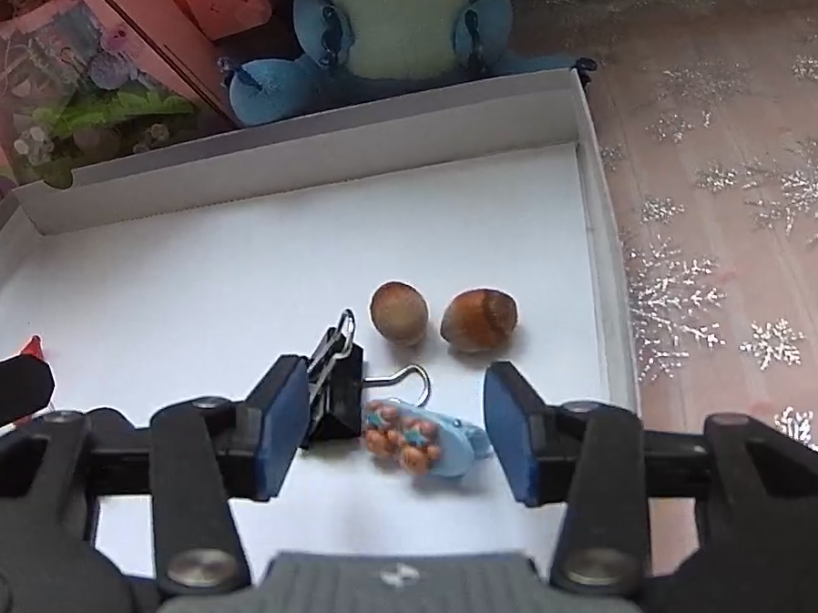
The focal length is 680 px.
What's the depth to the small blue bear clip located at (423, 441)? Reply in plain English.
Looking through the camera, the small blue bear clip located at (423, 441) is about 6.7 in away.
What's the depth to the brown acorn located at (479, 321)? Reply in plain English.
Looking through the camera, the brown acorn located at (479, 321) is about 7.7 in away.
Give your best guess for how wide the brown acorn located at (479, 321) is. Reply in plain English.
The real width of the brown acorn located at (479, 321) is roughly 0.9 in.
